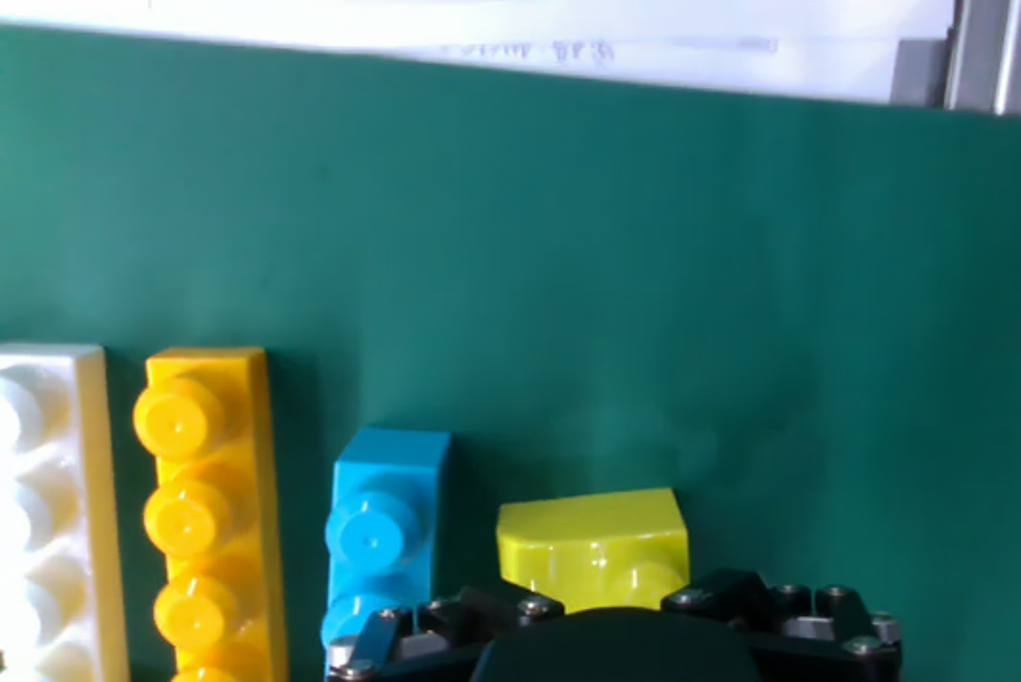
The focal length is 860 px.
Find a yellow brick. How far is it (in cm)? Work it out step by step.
Position in the image: (202, 419)
Opposite edges: (145, 525), (276, 517)
Apparent size = √((276 - 145)² + (525 - 517)²) = 131 px
Real size ≈ 4.2 cm
Depth = focal length · real size / apparent size = 860 · 4.2 / 131 = 27.6 cm
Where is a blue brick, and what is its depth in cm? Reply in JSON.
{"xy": [390, 463], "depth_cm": 26.9}
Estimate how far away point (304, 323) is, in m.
0.294
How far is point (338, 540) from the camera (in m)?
0.251
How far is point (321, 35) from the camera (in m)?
0.276
